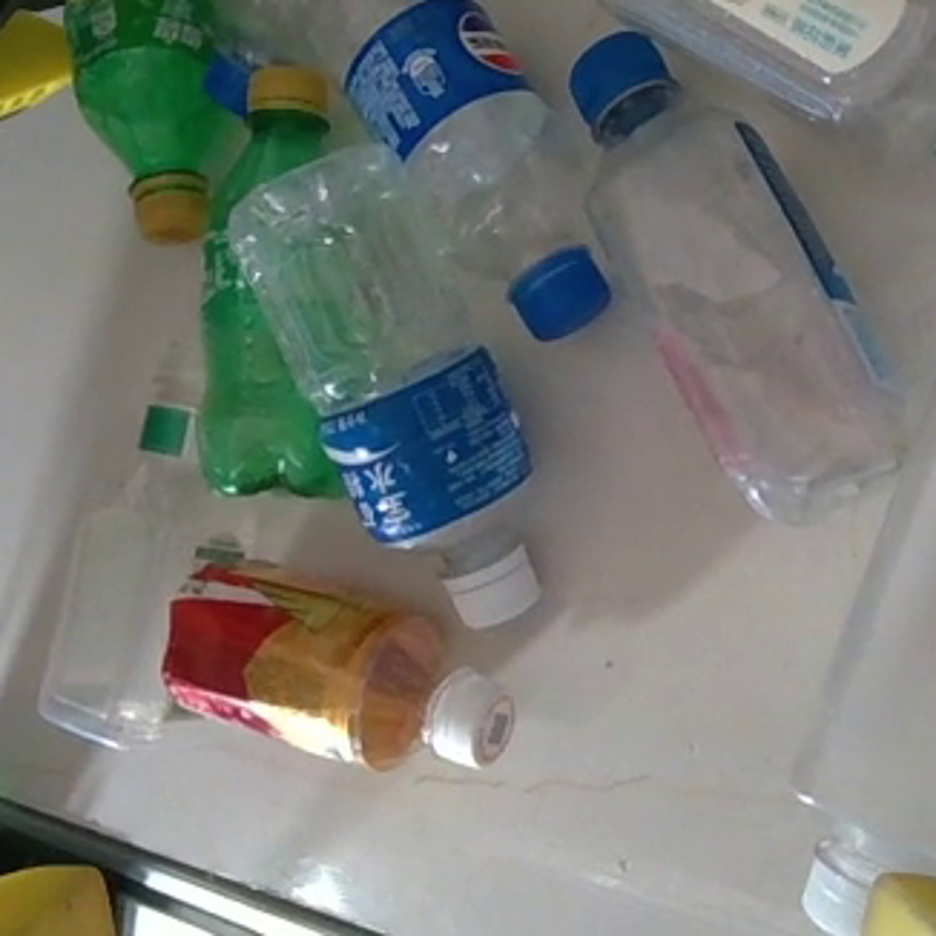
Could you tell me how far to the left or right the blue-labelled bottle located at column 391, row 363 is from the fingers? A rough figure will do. Left: 3cm
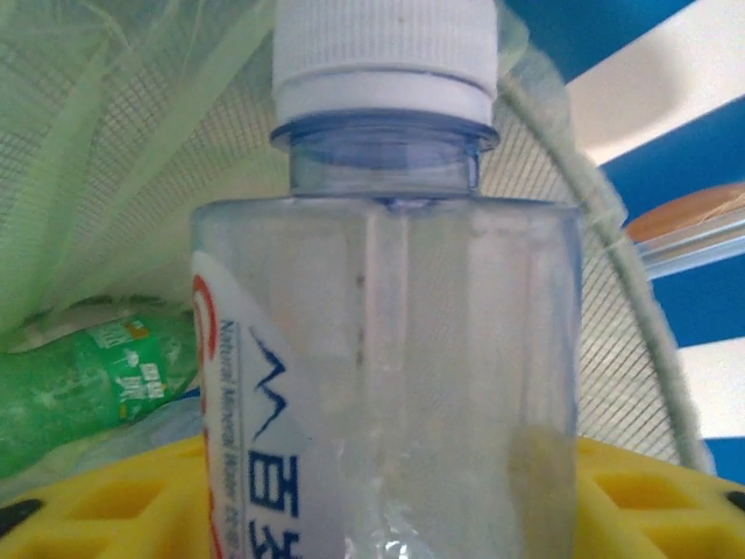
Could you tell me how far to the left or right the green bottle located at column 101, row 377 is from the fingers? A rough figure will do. Left: 14cm
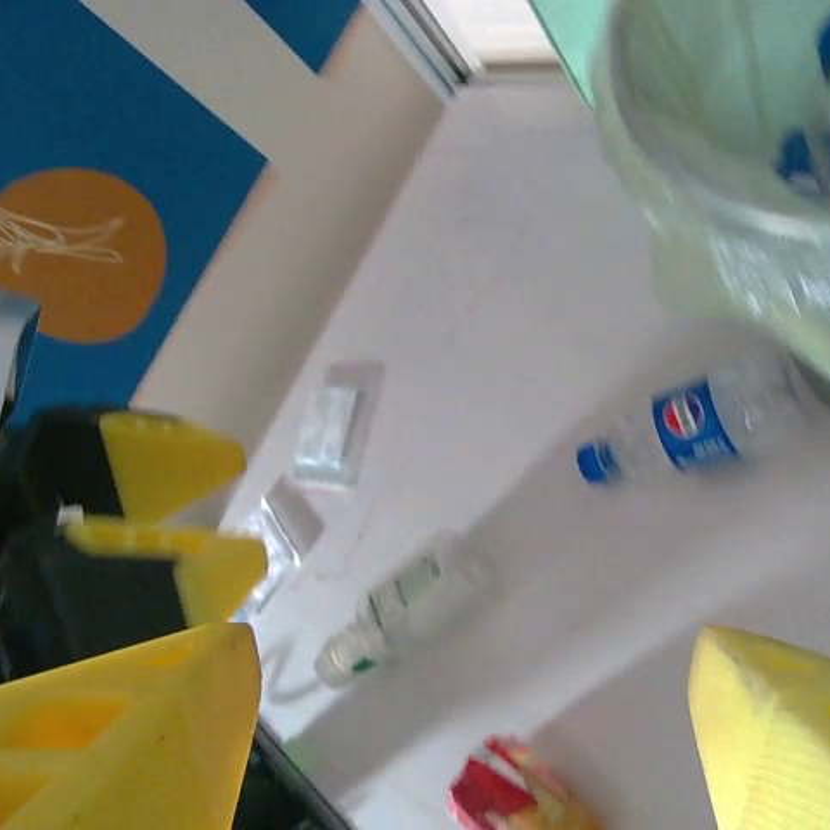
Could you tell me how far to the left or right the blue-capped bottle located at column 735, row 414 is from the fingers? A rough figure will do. Right: 17cm
